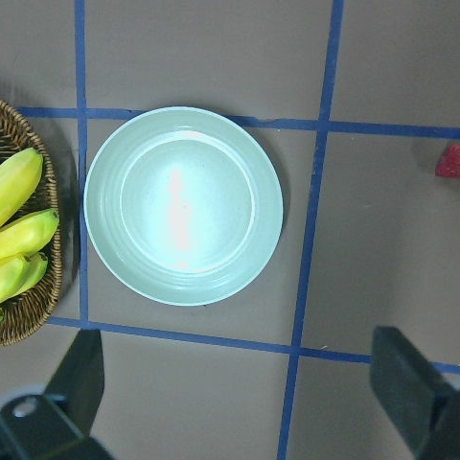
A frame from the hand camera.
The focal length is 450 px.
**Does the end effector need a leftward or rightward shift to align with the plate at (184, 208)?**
Left

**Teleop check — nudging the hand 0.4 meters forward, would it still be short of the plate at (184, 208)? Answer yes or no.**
No

